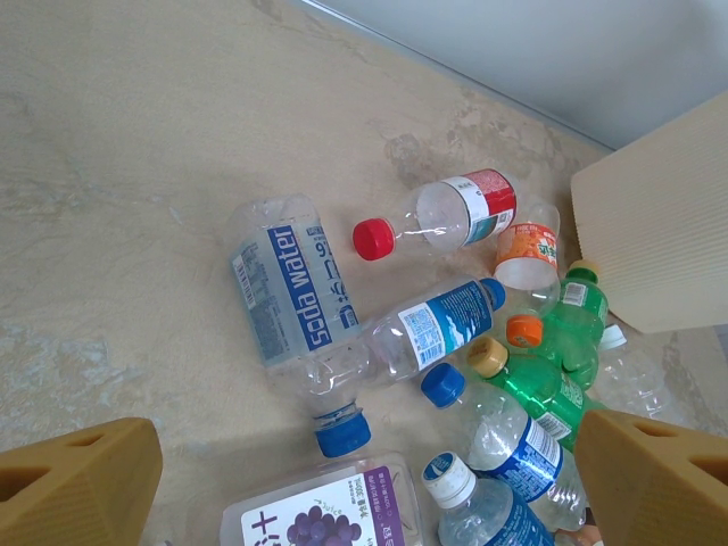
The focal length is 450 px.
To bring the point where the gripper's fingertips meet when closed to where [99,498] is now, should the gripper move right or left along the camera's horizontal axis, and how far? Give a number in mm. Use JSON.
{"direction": "left", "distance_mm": 45}

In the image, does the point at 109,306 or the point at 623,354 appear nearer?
the point at 109,306

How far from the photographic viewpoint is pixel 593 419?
8.7 centimetres

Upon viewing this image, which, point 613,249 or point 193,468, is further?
point 613,249

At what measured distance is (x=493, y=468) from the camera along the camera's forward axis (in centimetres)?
32.0

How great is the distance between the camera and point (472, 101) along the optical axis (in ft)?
1.844

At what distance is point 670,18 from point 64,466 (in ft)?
2.724

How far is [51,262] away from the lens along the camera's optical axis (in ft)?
0.805

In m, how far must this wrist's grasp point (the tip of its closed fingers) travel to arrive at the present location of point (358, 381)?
0.180

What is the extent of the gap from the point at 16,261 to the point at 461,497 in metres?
0.299

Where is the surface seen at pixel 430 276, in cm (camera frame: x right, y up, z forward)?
(6.5, -0.6, 40.6)

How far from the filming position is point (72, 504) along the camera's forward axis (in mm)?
68

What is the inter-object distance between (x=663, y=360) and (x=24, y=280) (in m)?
0.704

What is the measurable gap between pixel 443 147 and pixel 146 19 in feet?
0.996

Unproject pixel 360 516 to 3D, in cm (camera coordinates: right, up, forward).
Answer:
(0.0, -13.8, 24.7)

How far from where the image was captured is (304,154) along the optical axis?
376 mm

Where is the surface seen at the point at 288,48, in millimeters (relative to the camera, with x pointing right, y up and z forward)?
(-66, 207, 411)

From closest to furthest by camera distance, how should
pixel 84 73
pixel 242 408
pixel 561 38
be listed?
pixel 242 408 < pixel 84 73 < pixel 561 38

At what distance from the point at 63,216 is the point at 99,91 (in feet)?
0.320

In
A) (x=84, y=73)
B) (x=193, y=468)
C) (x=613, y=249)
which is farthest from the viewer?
(x=613, y=249)

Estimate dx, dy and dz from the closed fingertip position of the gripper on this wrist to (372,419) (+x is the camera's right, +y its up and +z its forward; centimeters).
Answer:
(0.9, -7.4, 22.7)

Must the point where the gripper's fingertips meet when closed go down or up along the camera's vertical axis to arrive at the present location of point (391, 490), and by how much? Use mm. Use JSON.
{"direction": "down", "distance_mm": 97}

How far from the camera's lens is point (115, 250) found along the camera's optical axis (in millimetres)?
266

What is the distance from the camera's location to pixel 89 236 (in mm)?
261

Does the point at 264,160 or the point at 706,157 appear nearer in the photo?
the point at 264,160

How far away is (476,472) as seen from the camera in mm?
333

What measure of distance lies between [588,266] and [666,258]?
7.3 cm
